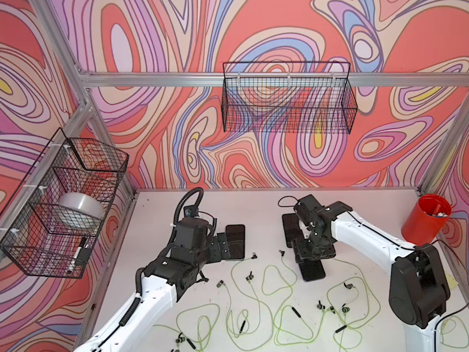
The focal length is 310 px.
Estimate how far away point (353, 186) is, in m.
1.27
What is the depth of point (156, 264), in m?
0.58
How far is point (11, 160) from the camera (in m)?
0.68
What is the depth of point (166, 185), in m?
1.25
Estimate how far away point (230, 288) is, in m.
0.96
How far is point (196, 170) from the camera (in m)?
1.20
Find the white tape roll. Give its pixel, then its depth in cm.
(78, 208), 74.3 cm
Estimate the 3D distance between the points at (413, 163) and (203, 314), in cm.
94.2
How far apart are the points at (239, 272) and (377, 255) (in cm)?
51.5
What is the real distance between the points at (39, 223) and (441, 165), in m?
1.28
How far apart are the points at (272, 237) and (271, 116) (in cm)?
41.2
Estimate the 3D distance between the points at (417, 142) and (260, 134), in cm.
57.0
